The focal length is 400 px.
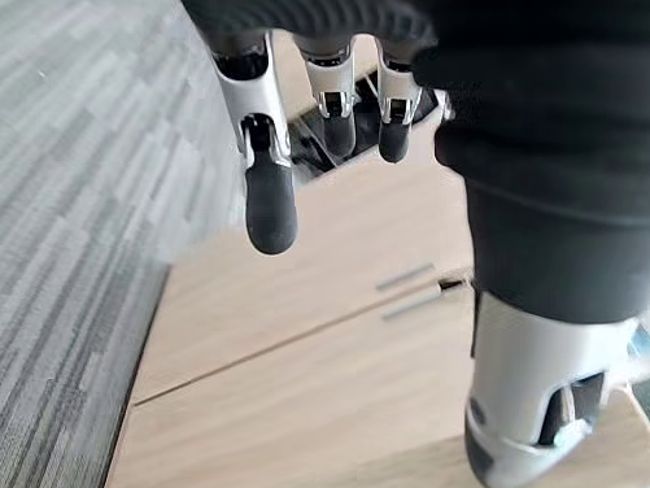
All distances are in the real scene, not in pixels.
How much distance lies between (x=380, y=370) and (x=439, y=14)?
0.498m

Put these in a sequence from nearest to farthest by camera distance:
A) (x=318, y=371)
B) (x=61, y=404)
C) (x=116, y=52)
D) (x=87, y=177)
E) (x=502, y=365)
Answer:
(x=502, y=365) → (x=318, y=371) → (x=61, y=404) → (x=87, y=177) → (x=116, y=52)

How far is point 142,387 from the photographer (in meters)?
0.768

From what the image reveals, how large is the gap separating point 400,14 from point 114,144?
1096 millimetres

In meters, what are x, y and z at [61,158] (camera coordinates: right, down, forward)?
(-0.531, -0.172, 0.885)

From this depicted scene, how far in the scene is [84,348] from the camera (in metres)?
0.766

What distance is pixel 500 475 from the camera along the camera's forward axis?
7.5 centimetres

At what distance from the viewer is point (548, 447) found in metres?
0.070

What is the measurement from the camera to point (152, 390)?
0.749 meters

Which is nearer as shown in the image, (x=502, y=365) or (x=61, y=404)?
(x=502, y=365)

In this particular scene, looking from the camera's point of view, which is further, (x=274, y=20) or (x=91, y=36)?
(x=91, y=36)

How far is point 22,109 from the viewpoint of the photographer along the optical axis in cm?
85.8

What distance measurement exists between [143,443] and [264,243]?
27.36 inches

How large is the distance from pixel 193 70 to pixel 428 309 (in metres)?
1.287

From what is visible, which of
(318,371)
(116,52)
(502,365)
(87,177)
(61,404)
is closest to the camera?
(502,365)

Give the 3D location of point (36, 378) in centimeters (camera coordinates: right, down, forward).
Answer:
(-45.1, 21.3, 68.4)

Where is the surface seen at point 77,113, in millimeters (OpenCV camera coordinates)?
(-545, -289, 964)

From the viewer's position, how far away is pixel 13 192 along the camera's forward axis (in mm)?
773

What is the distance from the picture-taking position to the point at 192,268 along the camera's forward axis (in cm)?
92.5

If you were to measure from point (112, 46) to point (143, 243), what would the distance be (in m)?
0.576

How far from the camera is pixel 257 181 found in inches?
4.96

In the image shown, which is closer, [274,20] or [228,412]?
[274,20]
